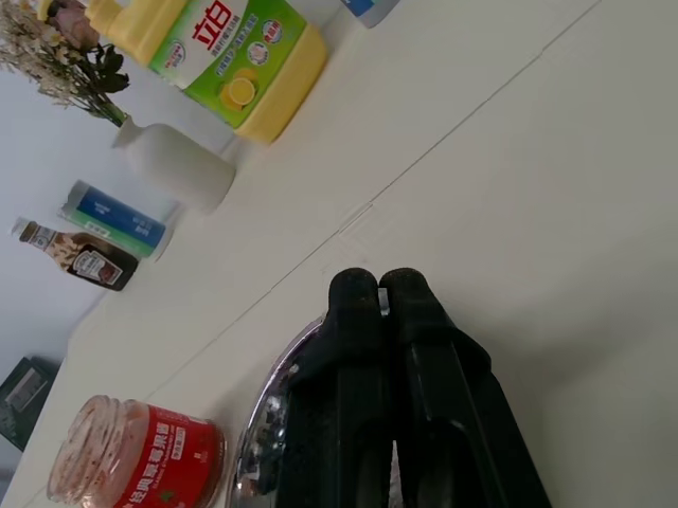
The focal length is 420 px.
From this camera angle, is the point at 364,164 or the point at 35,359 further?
the point at 35,359

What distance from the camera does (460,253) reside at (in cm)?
19.5

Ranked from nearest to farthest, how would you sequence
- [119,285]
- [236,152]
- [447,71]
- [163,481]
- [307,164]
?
[163,481] → [447,71] → [307,164] → [236,152] → [119,285]

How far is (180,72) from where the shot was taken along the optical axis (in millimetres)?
403

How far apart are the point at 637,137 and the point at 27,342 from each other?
1.067 meters

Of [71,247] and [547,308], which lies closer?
[547,308]

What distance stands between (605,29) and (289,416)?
0.234m

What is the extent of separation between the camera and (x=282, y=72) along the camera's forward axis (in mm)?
444

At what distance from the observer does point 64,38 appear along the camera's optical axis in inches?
15.82

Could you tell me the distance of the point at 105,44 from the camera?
17.00 inches

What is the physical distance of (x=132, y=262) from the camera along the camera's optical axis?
70.8 centimetres

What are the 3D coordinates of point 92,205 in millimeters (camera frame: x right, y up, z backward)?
(-331, 68, -571)

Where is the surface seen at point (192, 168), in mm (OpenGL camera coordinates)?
(-168, 103, -497)

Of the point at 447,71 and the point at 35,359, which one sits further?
the point at 35,359

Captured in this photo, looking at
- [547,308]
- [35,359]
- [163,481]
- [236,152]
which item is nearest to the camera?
[547,308]

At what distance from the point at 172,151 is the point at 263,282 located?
0.240 metres

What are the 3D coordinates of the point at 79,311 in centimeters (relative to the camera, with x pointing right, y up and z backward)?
(-50.8, -11.3, -83.4)

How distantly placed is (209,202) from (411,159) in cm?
32.8

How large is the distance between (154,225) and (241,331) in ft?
1.216

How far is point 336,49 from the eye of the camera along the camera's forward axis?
0.482 meters

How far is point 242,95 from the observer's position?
1.432 feet

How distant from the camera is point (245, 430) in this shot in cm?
20.7

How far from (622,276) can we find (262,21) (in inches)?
15.87
